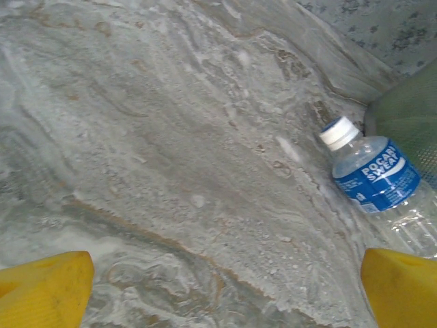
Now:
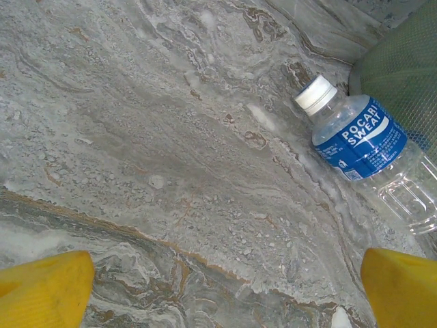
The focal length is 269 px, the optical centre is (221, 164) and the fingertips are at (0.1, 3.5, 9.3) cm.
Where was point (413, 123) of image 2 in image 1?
[425, 164]
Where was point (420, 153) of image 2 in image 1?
[432, 192]
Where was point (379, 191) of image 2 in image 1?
[393, 224]
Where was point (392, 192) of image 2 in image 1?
[406, 226]
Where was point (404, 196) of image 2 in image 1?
[416, 231]
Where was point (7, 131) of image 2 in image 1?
[77, 146]
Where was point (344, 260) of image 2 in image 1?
[358, 287]
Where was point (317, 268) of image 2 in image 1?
[335, 293]
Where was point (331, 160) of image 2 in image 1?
[350, 192]
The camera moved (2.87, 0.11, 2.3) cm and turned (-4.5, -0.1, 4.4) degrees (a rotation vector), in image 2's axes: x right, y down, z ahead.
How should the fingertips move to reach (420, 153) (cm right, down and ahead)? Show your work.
In image 1: (432, 192)
Lens distortion: small
Corrected for the turn = (432, 192) rotated by (4.5, 0.1, -4.4) degrees = (433, 155)
Shift in x = 433 - 420 = 13 px
Pixels from centre = 433 - 221 = 212 px
Depth = (focal length × move right - pixels from centre × move ahead) / shift = (269 × 2.87 - 212 × 2.3) / 13 = (772.03 - 487.6) / 13 = 284.43 / 13 = 21.9 cm
Right of the camera ≈ 16.5 cm
Down from the camera ≈ -0.9 cm
From the fingertips = (right, down, depth) - fingertips = (16.5, -0.9, 21.9) - (0.1, 3.5, 9.3) = (16.4, -4.4, 12.6) cm
Between the fingers? no
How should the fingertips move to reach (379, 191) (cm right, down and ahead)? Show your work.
In image 1: (393, 224)
Lens distortion: small
Corrected for the turn = (393, 224) rotated by (4.5, 0.1, -4.4) degrees = (395, 189)
Shift in x = 395 - 379 = 16 px
Pixels from centre = 395 - 221 = 174 px
Depth = (focal length × move right - pixels from centre × move ahead) / shift = (269 × 2.87 - 174 × 2.3) / 16 = (772.03 - 400.2) / 16 = 371.83 / 16 = 23.2 cm
Right of the camera = (x - centre x) × depth / focal length = (379 - 221) × 23.2 / 269 = 13.6 cm
Down from the camera = (y - centre y) × depth / focal length = (191 - 164) × 23.2 / 269 = 2.3 cm
From the fingertips = (right, down, depth) - fingertips = (13.6, 2.3, 23.2) - (0.1, 3.5, 9.3) = (13.5, -1.2, 13.9) cm
Between the fingers? no
